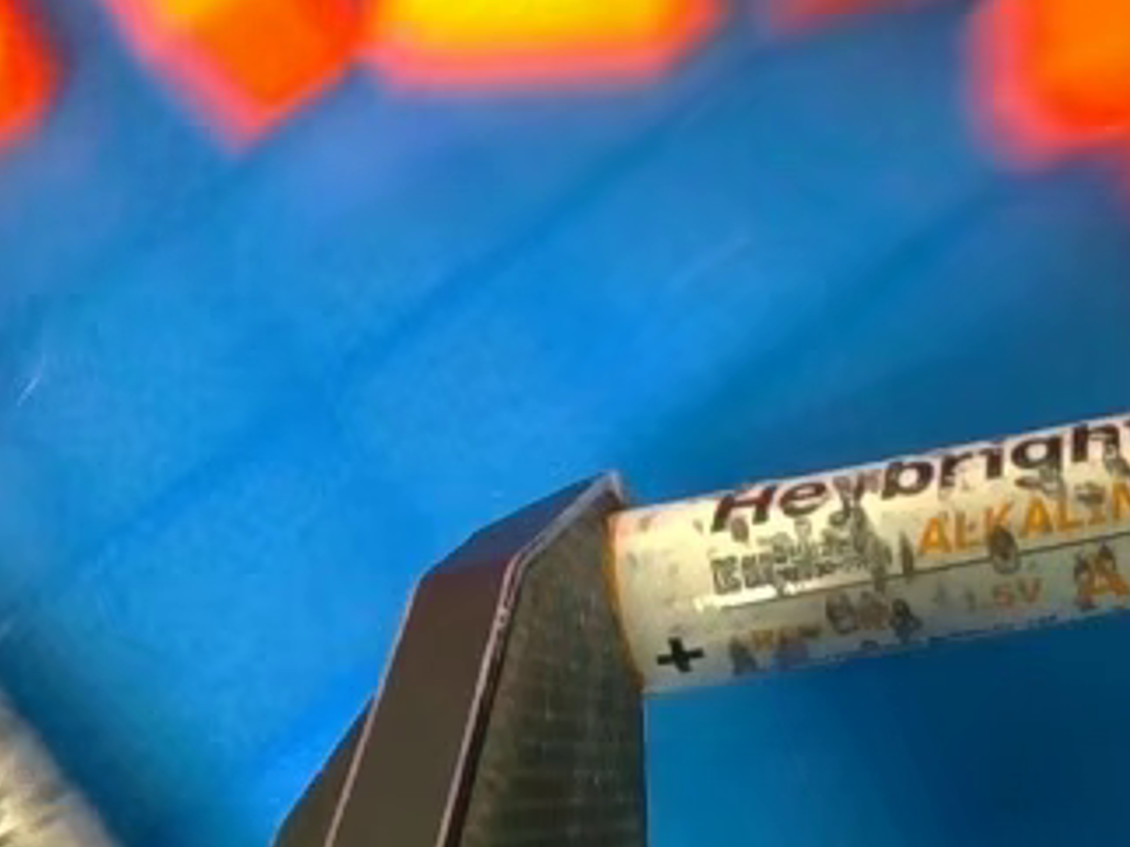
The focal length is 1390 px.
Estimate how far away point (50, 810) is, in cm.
12.6
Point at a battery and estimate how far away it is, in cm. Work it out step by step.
Location: (942, 544)
Edge pixels: (924, 451), (959, 633)
Apparent size = √((959 - 924)² + (633 - 451)²) = 185 px
Physical size ≈ 1.3 cm
Depth = focal length · physical size / apparent size = 1390 · 1.3 / 185 = 9.8 cm
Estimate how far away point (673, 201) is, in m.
0.139
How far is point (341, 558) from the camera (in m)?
0.137
